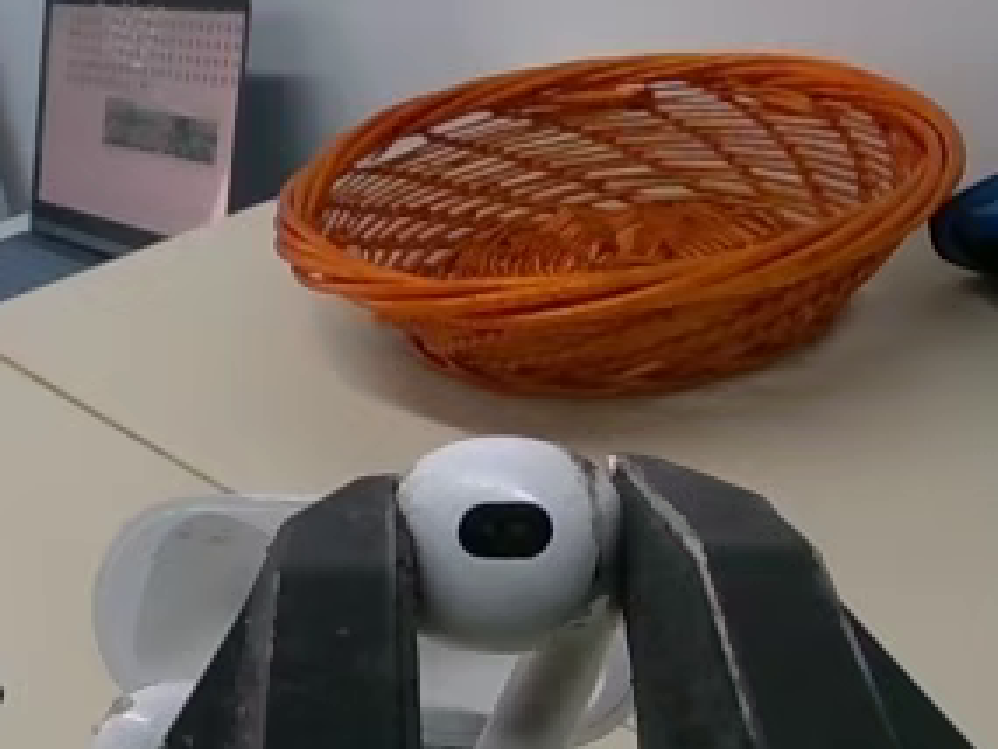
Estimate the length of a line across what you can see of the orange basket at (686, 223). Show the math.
Real size ≈ 25.2 cm
Edge pixels: (278, 234), (925, 217)
Size in the image = √((925 − 278)² + (234 − 217)²) = 647 px
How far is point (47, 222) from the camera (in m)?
1.199
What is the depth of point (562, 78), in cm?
69.5
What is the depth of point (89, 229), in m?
1.146
